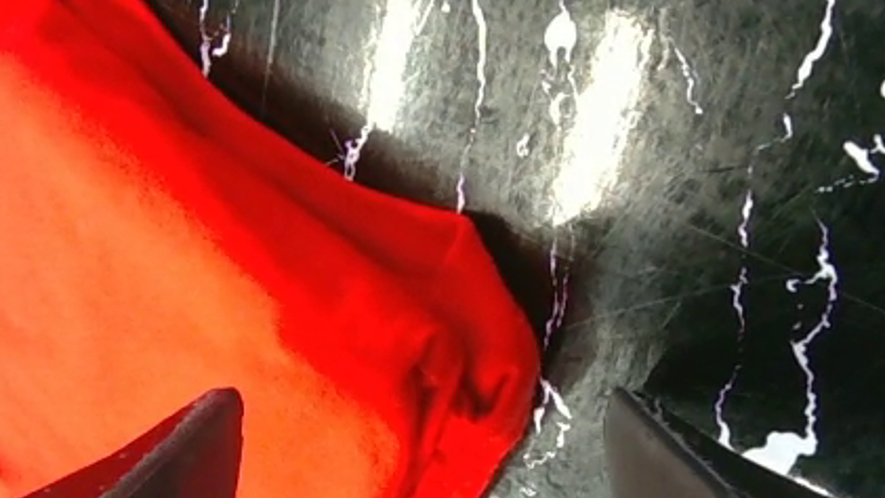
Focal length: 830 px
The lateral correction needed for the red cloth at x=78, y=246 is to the left.
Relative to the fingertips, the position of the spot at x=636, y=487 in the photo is lower.
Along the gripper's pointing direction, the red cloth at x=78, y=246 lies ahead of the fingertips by 2 in.
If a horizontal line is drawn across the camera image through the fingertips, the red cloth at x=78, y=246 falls above it.
